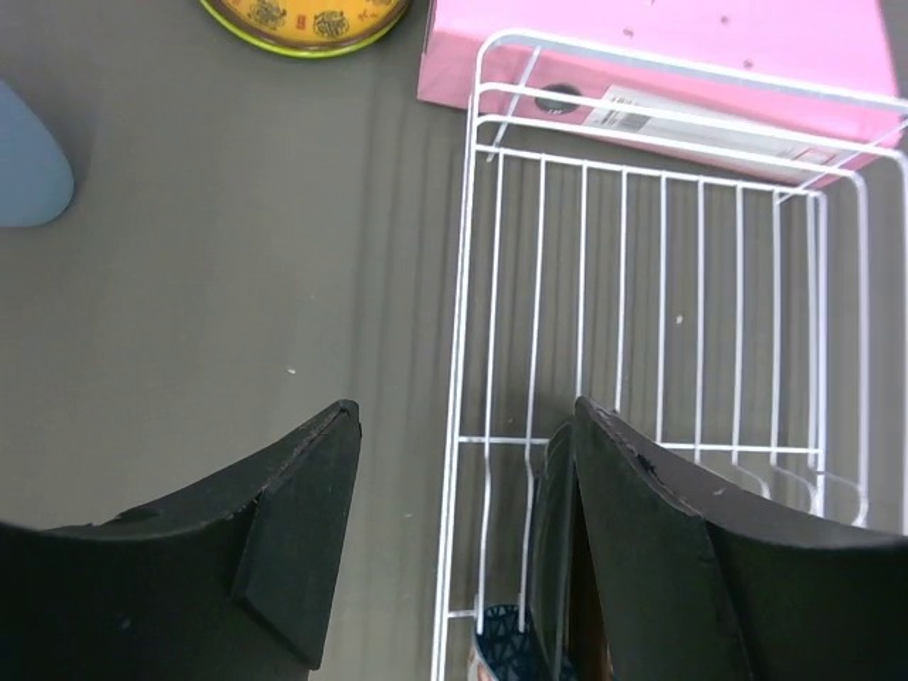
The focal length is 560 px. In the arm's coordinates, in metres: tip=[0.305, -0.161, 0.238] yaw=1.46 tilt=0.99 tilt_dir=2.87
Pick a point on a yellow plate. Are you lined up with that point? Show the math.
Yellow plate: pixel (314, 29)
Spot straight below the gripper: (390, 405)
Gap right in the image ≈ -0.054 m
Gap up in the image ≈ 0.243 m
Image right, in the arm's axes = (cos(yaw), sin(yaw)) = (cos(1.46), sin(1.46)) = (0.111, 0.994)
Image up, in the arm's axes = (-sin(yaw), cos(yaw)) = (-0.994, 0.111)
Move = gap right × image right + gap up × image up = -0.054 × (0.111, 0.994) + 0.243 × (-0.994, 0.111) = (-0.248, -0.027) m
New position = tip + move = (0.305, -0.161) + (-0.248, -0.027) = (0.057, -0.188) m
Distance to move = √((-0.248)² + (-0.027)²) = 0.249 m
Lined up (within 0.02 m)? 0.249 ≥ 0.02, so no
